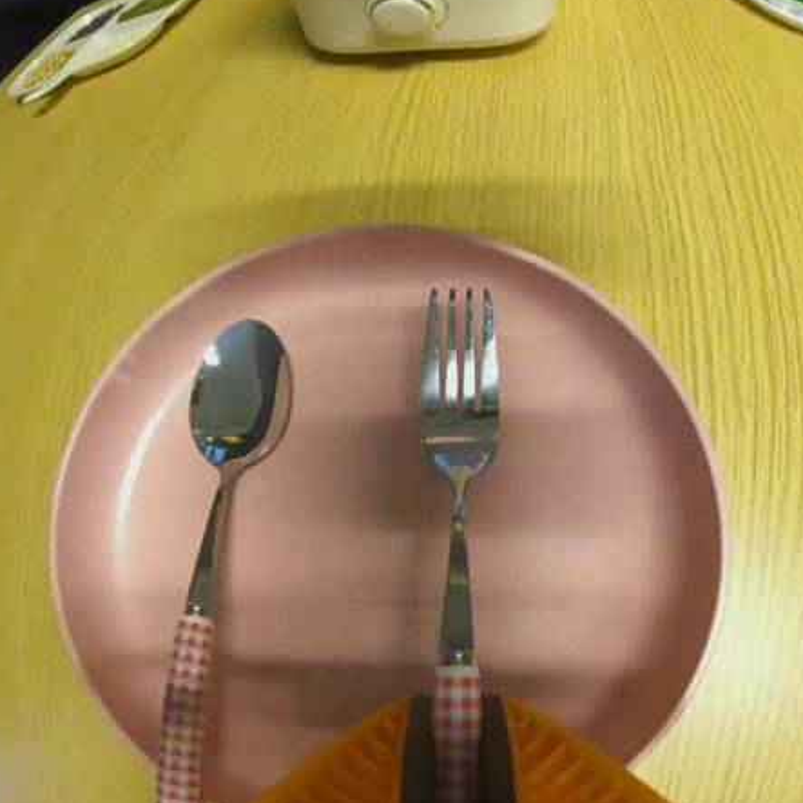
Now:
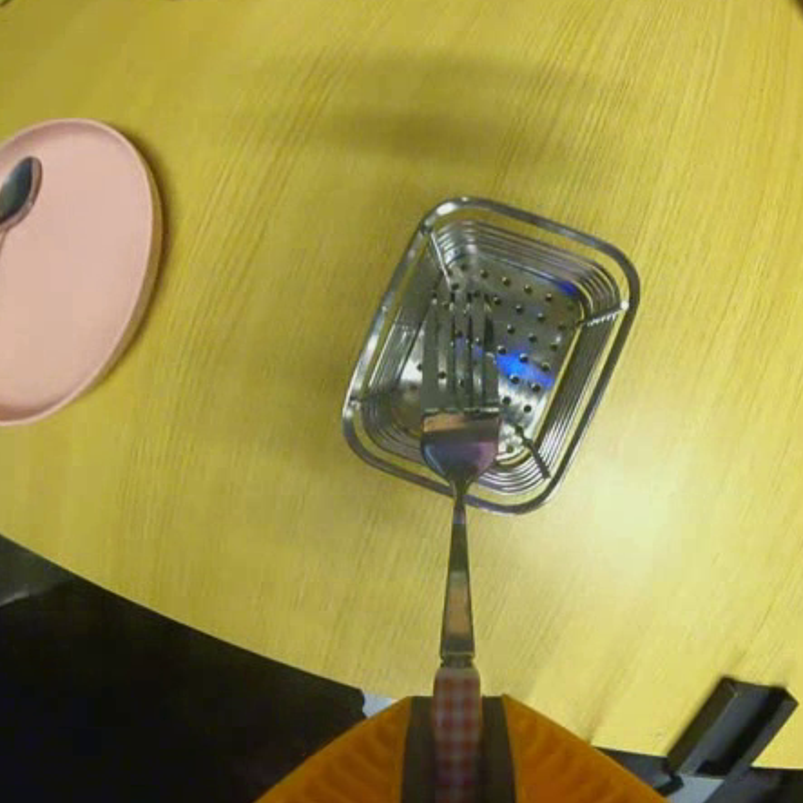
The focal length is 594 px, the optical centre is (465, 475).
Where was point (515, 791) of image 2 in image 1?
on the gripper
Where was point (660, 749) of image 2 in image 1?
out of view
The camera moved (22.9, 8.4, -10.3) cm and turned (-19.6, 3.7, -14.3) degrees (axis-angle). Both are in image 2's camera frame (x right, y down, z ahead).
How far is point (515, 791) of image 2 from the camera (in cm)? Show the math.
Same point in image 1: it moves with the camera, so can't triangulate
Depth ≈ 9.6 cm
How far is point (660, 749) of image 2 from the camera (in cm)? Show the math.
Same point in image 1: out of view, so can't triangulate
Depth ≈ 32.1 cm
